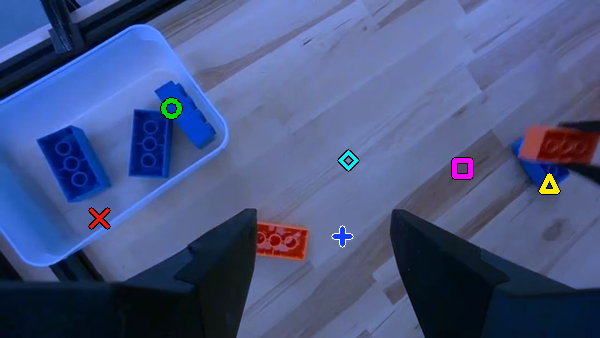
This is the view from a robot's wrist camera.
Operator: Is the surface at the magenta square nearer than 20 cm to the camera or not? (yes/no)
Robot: No
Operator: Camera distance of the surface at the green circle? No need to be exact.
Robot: Approximately 28 cm
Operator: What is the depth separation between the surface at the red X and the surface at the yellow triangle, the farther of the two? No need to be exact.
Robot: Approximately 6 cm
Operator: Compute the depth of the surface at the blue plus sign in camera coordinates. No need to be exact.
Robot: Approximately 33 cm
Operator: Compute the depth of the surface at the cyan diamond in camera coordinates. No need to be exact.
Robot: Approximately 34 cm
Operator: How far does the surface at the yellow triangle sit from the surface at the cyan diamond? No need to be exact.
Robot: Approximately 25 cm
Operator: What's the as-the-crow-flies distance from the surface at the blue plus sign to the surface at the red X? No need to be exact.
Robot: Approximately 25 cm
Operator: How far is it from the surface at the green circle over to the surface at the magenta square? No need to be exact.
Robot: Approximately 33 cm
